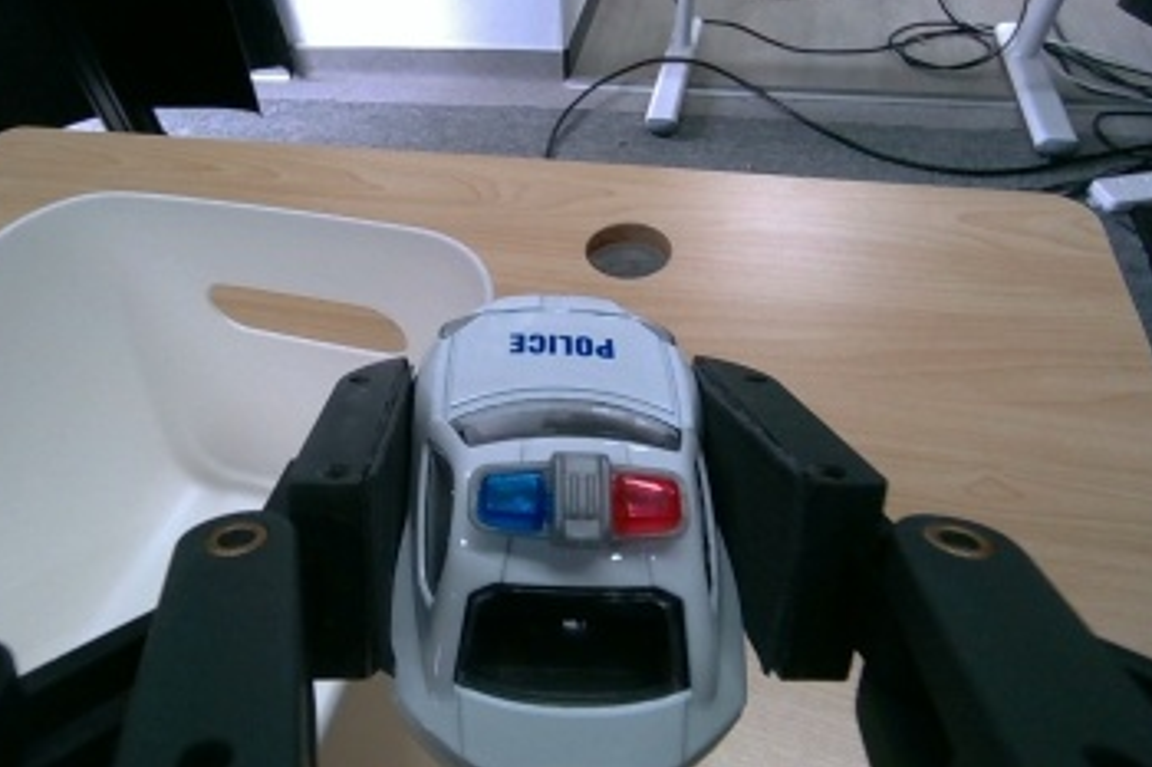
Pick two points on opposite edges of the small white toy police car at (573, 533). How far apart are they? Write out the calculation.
Actual span ≈ 3.6 cm
Edge pixels: (406, 533), (715, 533)
Span in the image = 715 − 406 = 309 px
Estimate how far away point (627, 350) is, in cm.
9.3
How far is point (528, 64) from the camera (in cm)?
177.1
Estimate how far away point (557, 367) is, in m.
0.090
